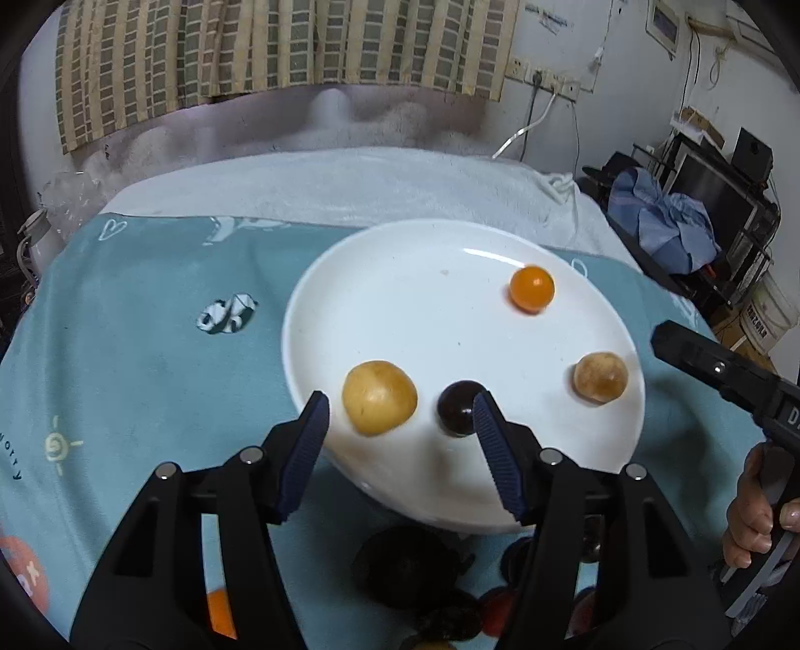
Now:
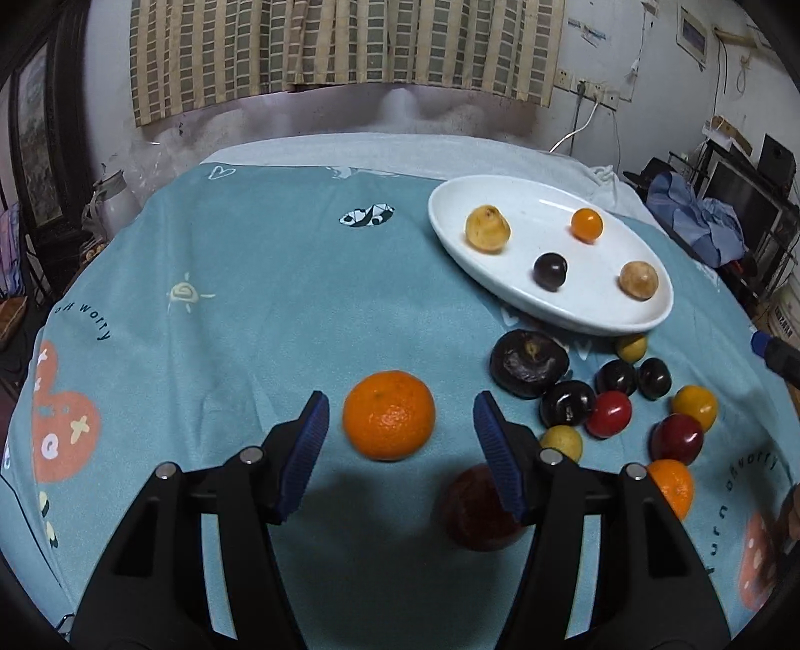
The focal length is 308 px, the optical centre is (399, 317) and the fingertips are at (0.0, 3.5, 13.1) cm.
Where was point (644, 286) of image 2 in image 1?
[610, 386]
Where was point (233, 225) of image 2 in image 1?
[98, 330]
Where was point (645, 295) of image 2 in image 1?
[610, 398]
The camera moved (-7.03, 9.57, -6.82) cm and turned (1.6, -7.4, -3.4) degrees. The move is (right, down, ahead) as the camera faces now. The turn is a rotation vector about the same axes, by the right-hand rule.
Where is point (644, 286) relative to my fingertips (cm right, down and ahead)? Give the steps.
Same point in image 1: (610, 386)
Lens distortion: too large to triangulate
Depth: about 21.4 cm
Right of the camera: about 22.3 cm
Down from the camera: about -2.8 cm
From the fingertips = (right, down, depth) - fingertips = (22.3, -2.8, 21.4) - (0.0, 3.5, 13.1) = (22.3, -6.3, 8.3) cm
Would the fingertips close on that exact spot? no
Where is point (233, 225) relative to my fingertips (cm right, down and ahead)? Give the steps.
Same point in image 1: (98, 330)
Lens distortion: too large to triangulate
Depth: about 27.6 cm
Right of the camera: about -17.3 cm
Down from the camera: about -9.5 cm
From the fingertips = (right, down, depth) - fingertips = (-17.3, -9.5, 27.6) - (0.0, 3.5, 13.1) = (-17.3, -13.0, 14.5) cm
Would the fingertips close on that exact spot? no
